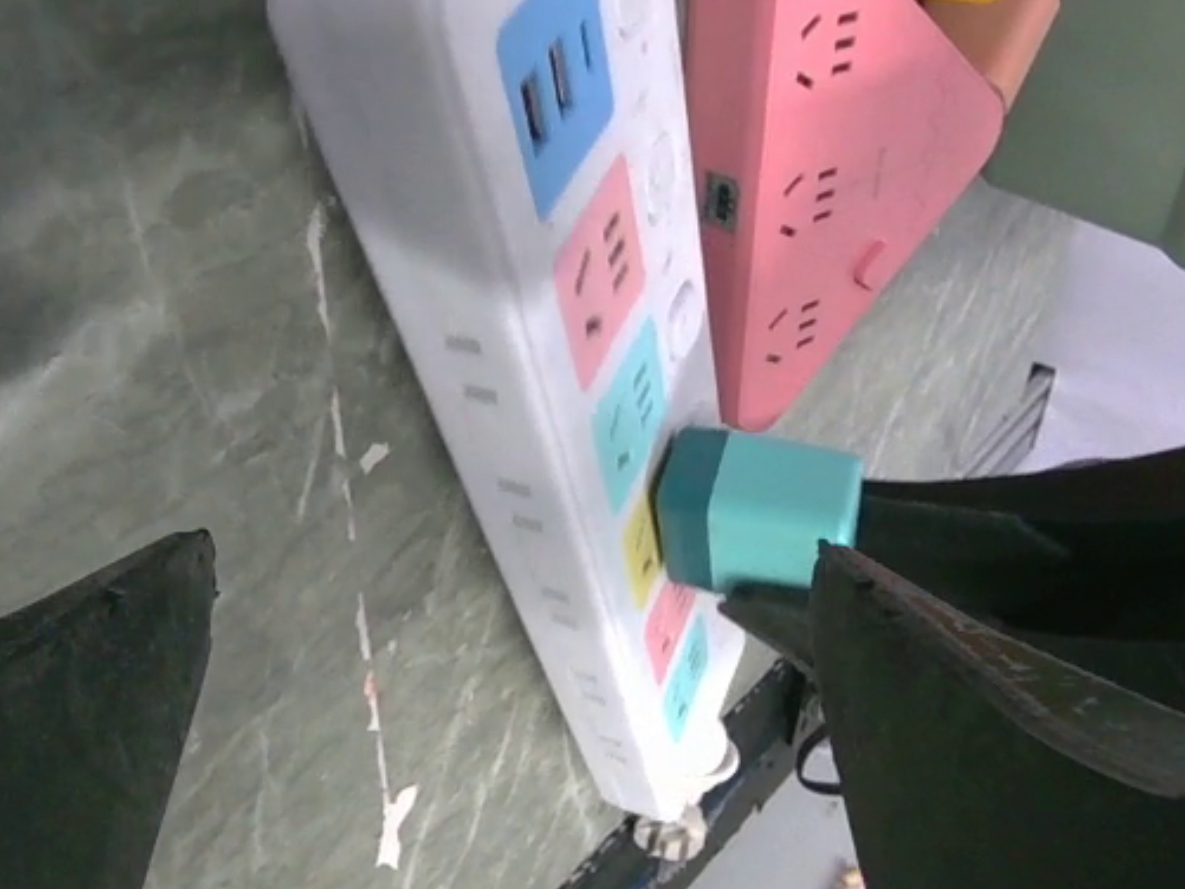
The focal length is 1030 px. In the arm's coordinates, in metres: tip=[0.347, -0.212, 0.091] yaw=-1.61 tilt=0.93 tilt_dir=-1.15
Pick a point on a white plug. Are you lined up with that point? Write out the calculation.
White plug: pixel (474, 20)
Going straight down, the gripper lands at: (196, 393)
Offset right in the picture: about 0.025 m
Offset up in the picture: about 0.068 m
Picture right, in the arm's axes = (cos(yaw), sin(yaw)) = (cos(-1.61), sin(-1.61)) = (-0.039, -0.999)
Picture up, in the arm's axes = (-sin(yaw), cos(yaw)) = (0.999, -0.039)
Move = offset right * picture right + offset up * picture up = 0.025 * (-0.039, -0.999) + 0.068 * (0.999, -0.039) = (0.067, -0.028) m
New position = tip + move = (0.347, -0.212) + (0.067, -0.028) = (0.414, -0.240) m
Distance to move = sqrt(0.067^2 + (-0.028)^2) = 0.073 m
Lined up (within 0.02 m)? 0.073 >= 0.02, so no
